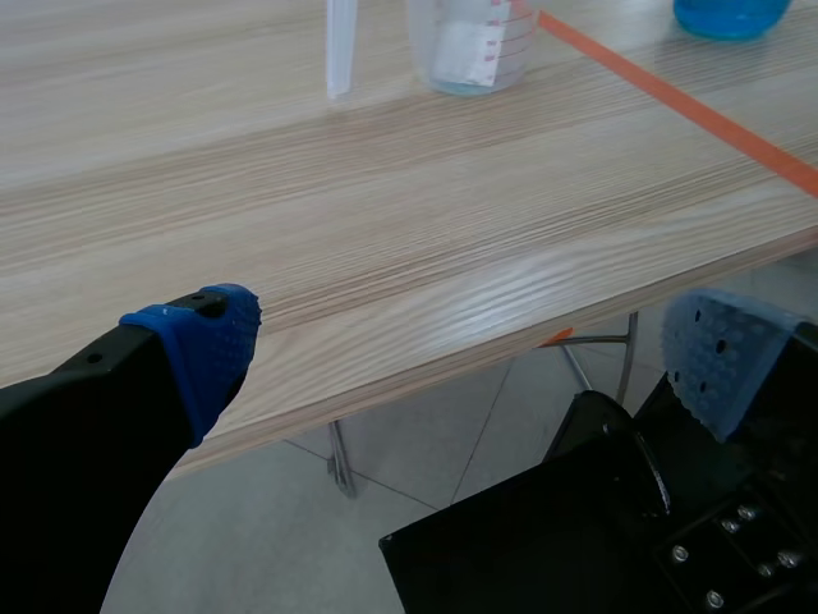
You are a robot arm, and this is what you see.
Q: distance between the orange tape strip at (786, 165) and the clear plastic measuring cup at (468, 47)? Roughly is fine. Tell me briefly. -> Best guess: 19 centimeters.
